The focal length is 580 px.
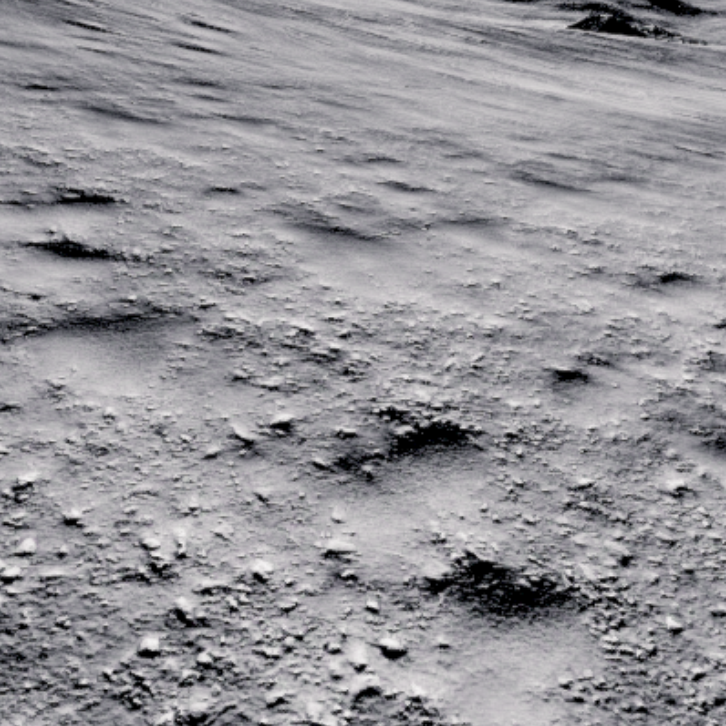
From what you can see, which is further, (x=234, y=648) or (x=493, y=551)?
(x=493, y=551)

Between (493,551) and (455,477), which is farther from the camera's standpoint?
(455,477)

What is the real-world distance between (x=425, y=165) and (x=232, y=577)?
7142 millimetres

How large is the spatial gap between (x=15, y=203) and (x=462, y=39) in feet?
76.0

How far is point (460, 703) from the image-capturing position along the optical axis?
83.9 inches

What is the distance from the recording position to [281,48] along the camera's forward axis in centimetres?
1508

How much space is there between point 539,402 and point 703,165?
9.85 meters

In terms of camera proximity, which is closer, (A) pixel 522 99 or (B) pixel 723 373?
(B) pixel 723 373

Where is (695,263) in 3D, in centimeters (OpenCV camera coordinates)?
(367, -106, 653)

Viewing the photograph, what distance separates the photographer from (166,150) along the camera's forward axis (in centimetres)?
711

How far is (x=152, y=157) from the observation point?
681 centimetres

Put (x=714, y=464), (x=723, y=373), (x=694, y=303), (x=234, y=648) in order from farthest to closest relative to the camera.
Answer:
(x=694, y=303), (x=723, y=373), (x=714, y=464), (x=234, y=648)

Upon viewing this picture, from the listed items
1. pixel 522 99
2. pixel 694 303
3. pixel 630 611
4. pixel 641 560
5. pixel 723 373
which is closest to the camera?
pixel 630 611

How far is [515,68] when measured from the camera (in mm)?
20332

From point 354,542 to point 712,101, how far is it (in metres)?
24.7

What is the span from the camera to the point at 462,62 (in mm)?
19097

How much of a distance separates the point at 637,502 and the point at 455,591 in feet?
4.29

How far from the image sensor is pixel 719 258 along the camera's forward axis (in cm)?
677

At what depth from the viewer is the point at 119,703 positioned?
1.97m

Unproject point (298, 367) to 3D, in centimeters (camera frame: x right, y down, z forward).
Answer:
(-42, 5, 385)

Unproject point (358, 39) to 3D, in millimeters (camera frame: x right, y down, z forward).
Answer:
(-119, -9824, 18976)

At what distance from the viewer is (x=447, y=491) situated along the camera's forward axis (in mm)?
3075

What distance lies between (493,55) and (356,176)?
17.6 m
